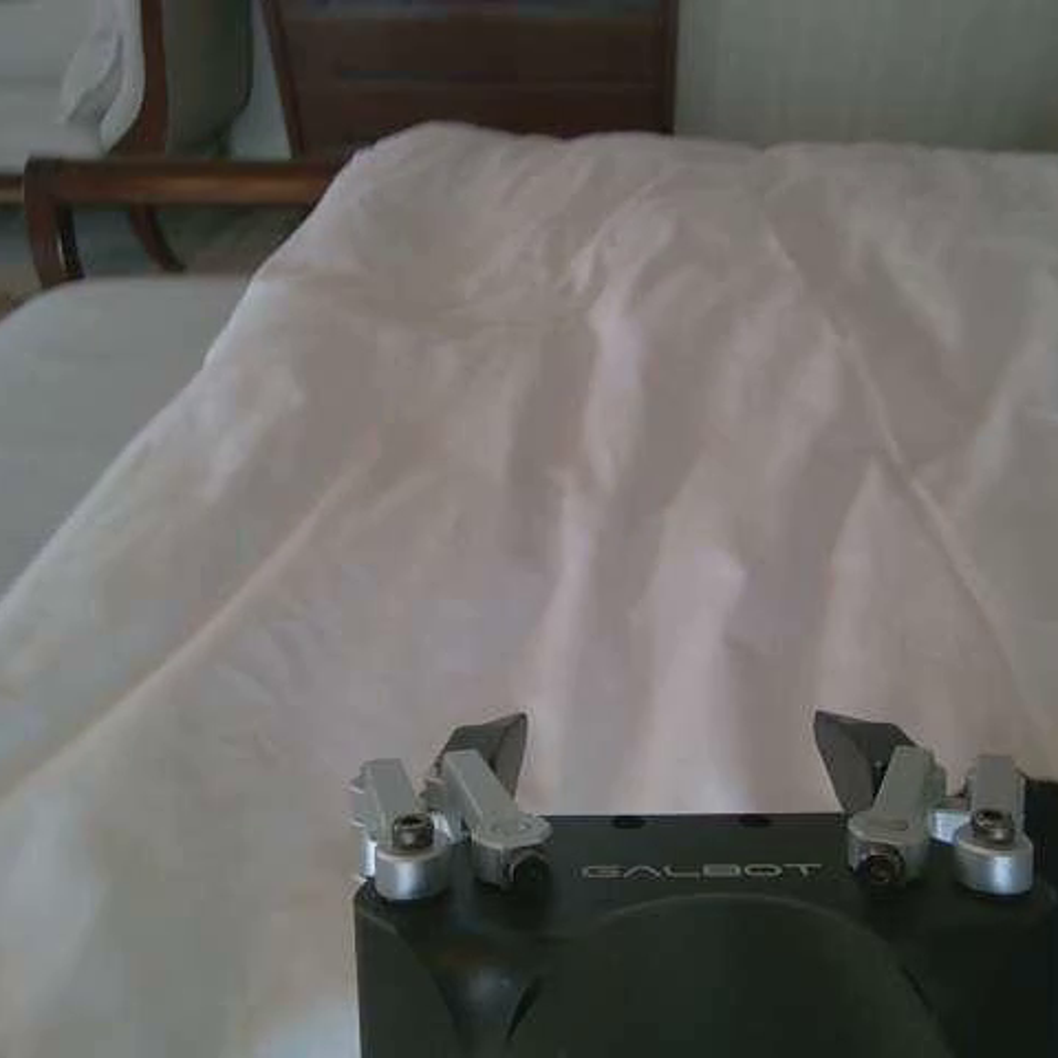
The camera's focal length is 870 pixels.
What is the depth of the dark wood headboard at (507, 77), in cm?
244.9
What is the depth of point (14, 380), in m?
0.973
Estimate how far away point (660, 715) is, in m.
0.366
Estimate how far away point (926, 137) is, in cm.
302.6
